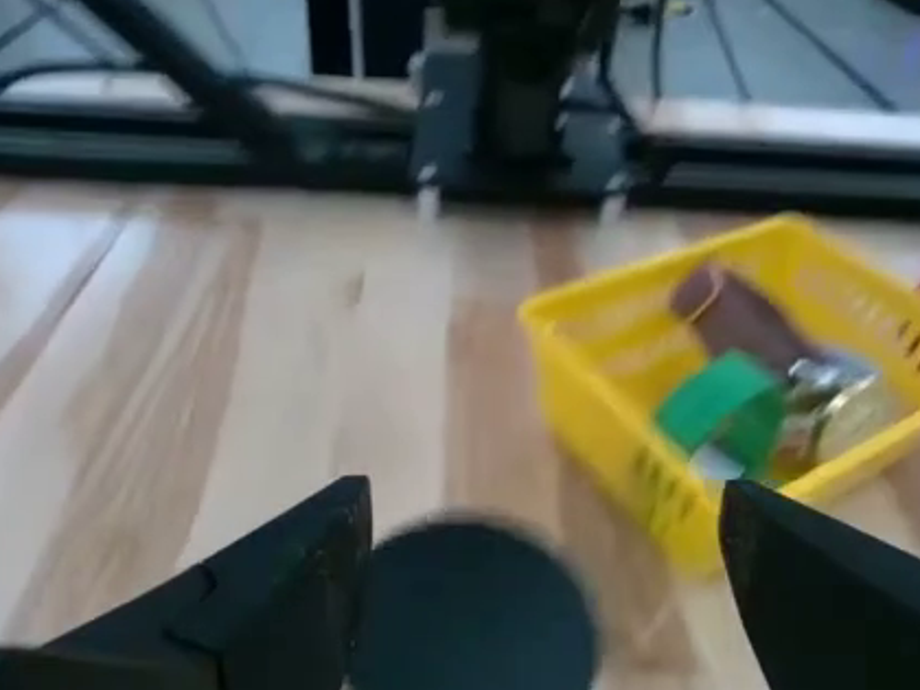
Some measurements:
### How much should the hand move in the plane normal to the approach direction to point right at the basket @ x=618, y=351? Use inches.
1.8 in to the right, 1.4 in down.

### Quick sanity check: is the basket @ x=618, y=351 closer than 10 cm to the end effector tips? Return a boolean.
False

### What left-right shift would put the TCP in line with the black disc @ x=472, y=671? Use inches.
0.5 in to the left.

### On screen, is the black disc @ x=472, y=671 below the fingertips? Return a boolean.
True.

